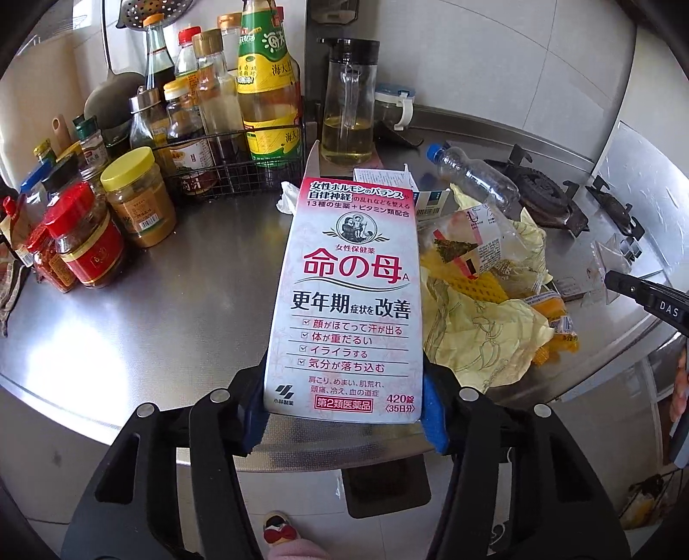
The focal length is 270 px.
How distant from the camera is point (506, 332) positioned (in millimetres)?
157

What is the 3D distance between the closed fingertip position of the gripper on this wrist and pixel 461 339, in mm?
91

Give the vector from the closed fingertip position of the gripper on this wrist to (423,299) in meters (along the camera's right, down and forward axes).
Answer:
(0.060, -0.018, 0.064)

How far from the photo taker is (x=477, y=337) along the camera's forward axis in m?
0.164

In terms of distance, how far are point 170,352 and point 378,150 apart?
43.0 centimetres

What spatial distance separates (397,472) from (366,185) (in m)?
0.762

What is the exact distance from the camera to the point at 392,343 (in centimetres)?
9.2

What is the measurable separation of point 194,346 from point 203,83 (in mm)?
274

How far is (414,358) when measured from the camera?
0.090 m

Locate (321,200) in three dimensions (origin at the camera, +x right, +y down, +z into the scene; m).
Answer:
(-0.011, -0.035, 0.120)

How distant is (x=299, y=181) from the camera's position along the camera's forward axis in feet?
1.064

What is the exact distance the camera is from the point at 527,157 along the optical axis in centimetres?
40.2

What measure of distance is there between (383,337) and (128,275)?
304 millimetres

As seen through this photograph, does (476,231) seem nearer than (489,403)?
No

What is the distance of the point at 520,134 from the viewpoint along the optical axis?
539mm

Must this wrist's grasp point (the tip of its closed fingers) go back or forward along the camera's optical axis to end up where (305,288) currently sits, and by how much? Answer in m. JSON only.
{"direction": "back", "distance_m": 0.031}

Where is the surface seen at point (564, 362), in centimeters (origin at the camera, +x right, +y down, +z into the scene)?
(23.7, 9.2, 20.1)

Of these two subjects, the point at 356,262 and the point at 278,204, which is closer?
the point at 356,262

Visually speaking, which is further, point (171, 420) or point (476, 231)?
point (476, 231)

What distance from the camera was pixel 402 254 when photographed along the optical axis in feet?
0.357

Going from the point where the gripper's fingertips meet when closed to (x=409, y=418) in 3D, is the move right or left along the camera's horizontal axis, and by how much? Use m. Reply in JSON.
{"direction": "right", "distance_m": 0.022}

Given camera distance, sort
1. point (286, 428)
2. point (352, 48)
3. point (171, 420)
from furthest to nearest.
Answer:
point (352, 48) → point (286, 428) → point (171, 420)

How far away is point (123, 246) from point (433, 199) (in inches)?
14.83

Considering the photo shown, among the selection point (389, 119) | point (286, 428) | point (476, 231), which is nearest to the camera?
point (286, 428)

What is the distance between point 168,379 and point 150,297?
0.095 metres

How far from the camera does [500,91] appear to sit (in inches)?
18.04

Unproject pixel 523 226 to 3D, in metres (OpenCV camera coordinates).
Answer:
(0.185, -0.053, 0.226)
